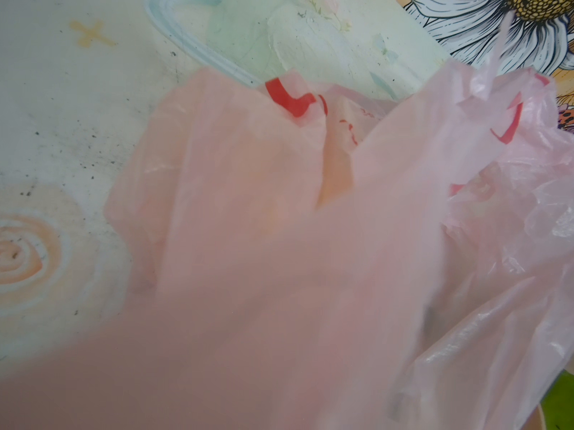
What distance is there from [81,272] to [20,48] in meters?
0.124

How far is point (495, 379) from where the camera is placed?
16.5cm

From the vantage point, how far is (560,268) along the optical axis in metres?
0.175

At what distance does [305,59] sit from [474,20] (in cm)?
34.5

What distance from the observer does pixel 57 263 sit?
0.127 metres

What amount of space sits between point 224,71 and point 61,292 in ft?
0.565

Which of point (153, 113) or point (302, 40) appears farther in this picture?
point (302, 40)

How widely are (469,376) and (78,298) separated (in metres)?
0.255

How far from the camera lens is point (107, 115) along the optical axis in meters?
0.152

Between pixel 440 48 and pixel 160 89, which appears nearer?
pixel 160 89

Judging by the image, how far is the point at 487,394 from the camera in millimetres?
163

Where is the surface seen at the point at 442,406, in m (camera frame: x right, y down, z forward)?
(0.116, 0.132, 0.178)

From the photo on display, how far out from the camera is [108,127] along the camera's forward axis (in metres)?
0.150

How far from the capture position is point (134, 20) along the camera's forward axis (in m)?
0.174

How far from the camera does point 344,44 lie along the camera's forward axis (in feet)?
0.907

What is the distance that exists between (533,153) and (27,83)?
0.333 m

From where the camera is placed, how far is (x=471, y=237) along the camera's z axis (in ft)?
0.714

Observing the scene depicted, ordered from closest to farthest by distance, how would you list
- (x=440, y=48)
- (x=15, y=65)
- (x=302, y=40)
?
1. (x=15, y=65)
2. (x=302, y=40)
3. (x=440, y=48)

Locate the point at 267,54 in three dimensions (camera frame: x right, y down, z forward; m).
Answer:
(-0.018, -0.139, 0.220)

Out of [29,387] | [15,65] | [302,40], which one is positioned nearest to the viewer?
[29,387]

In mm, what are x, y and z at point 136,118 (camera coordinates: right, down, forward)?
(-96, -59, 159)

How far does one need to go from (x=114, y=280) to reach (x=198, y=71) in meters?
0.137

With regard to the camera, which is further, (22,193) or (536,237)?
(536,237)
